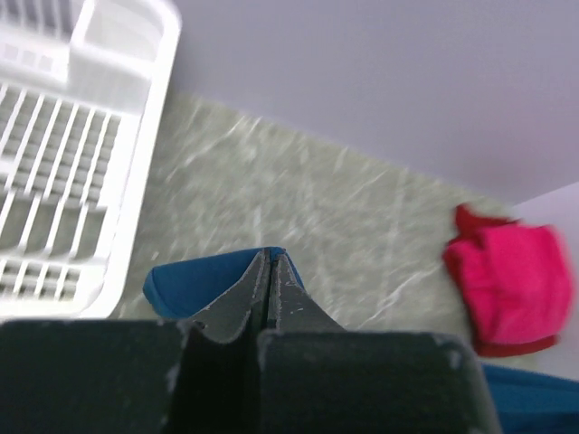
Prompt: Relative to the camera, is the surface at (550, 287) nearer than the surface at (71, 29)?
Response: No

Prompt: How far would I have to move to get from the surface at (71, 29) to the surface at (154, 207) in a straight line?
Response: 25.9 cm

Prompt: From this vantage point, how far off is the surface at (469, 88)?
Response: 53.6 cm

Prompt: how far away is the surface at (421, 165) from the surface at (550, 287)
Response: 32.7 cm

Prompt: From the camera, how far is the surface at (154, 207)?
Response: 49.3 cm

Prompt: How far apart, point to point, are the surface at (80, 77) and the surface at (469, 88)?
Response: 54.9 cm

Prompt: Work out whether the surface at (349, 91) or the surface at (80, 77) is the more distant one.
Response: The surface at (349, 91)

